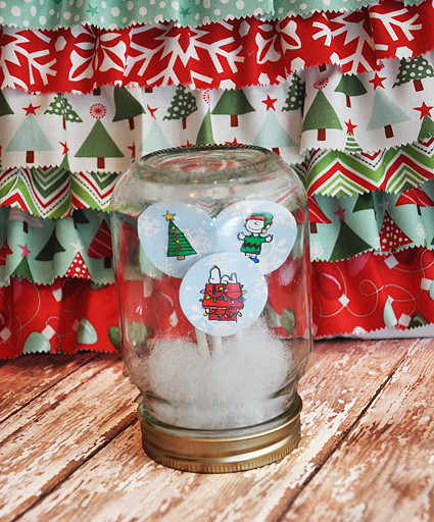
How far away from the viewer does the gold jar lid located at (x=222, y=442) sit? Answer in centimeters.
About 44.6 cm
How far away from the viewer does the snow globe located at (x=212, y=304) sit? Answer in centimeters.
About 44.3 cm
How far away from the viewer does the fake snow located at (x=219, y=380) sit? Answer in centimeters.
About 44.8 cm
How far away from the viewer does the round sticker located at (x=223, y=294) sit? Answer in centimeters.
About 44.1 cm
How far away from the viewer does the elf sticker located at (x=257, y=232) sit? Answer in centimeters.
About 44.6 cm
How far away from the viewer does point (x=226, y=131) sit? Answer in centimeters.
About 55.5 cm
